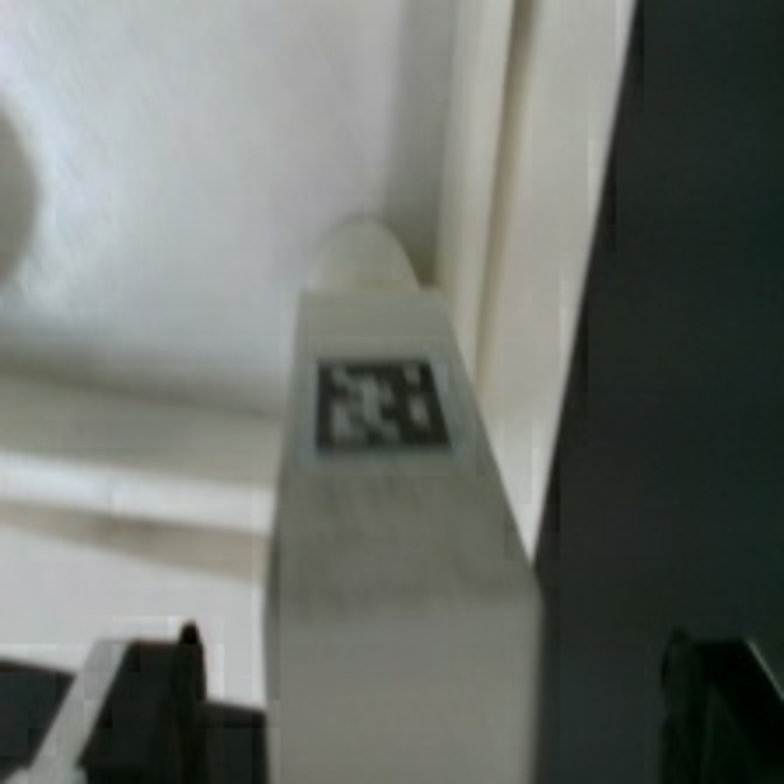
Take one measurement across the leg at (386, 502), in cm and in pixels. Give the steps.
Actual span: about 3.1 cm
Opposite edges: (278, 502), (505, 502)
Span in pixels = 505 - 278 = 227 px
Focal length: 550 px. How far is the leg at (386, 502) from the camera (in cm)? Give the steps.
Depth = focal length * actual span / span in pixels = 550 * 3.1 / 227 = 7.5 cm
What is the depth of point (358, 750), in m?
0.066
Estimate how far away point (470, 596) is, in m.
0.064
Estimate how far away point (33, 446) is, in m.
0.128
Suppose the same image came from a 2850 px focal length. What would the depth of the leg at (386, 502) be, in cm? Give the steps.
Depth = focal length * actual span / span in pixels = 2850 * 3.1 / 227 = 38.9 cm
